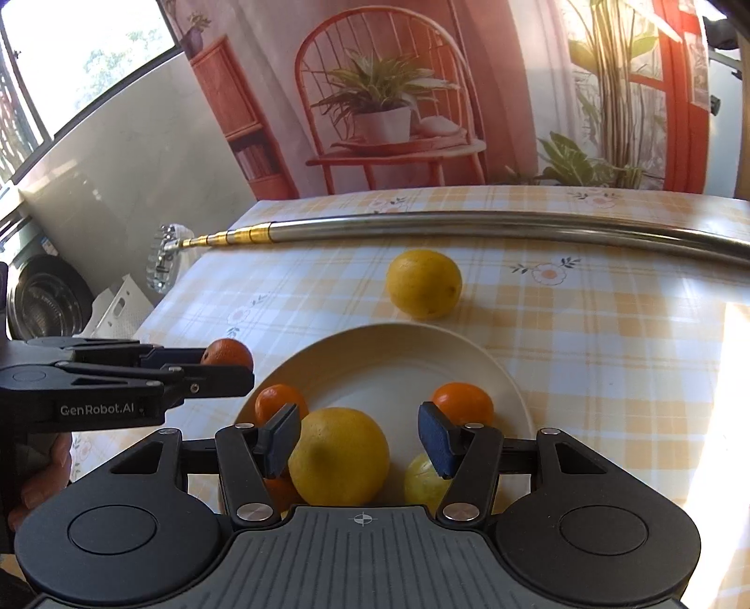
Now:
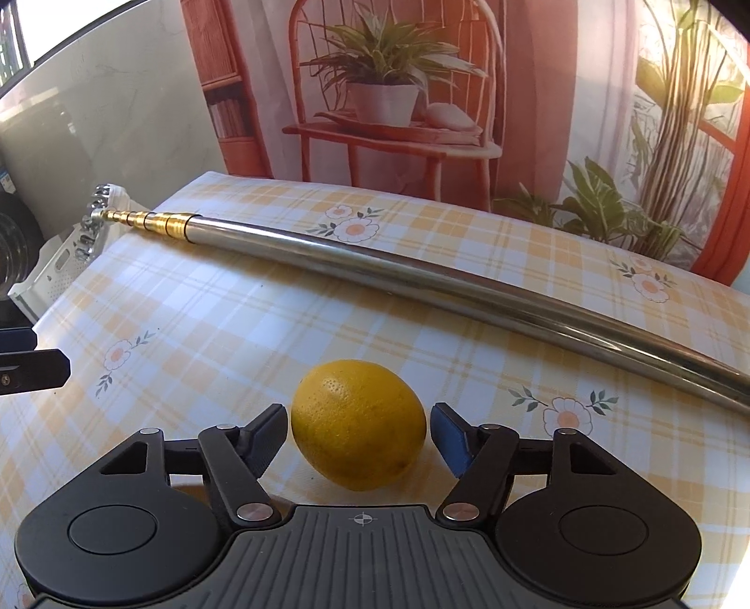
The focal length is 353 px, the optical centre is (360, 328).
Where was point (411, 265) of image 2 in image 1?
[435, 214]
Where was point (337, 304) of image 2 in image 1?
[394, 249]
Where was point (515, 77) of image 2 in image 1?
[481, 83]
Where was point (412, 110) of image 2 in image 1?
[409, 127]
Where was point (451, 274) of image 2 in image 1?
[459, 213]
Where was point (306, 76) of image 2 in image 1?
[318, 115]
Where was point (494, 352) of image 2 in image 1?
[496, 251]
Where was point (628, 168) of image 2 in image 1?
[585, 131]
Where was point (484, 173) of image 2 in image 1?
[477, 165]
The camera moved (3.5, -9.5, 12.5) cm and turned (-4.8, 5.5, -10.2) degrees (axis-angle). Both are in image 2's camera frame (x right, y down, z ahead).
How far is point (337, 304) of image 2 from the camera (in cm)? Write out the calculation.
In image 1: (394, 249)
Lens distortion: small
Without the rotation = (394, 249) rotated by (4.8, -5.5, 10.2) degrees = (377, 222)
Parallax in y = 222 − 304 = -82 px
Pixels from centre = 222 − 328 = -106 px
Depth = (focal length × move down − pixels from centre × move ahead) / parallax = (353 × (-9.5) − (-106) × 12.5) / (-82) = (-3353.5 − (-1325)) / (-82) = -2028.5 / (-82) = 24.7 cm
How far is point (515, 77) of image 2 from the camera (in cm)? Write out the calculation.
In image 1: (481, 83)
Lens distortion: too large to triangulate
Depth by eye ≈ 39.1 cm
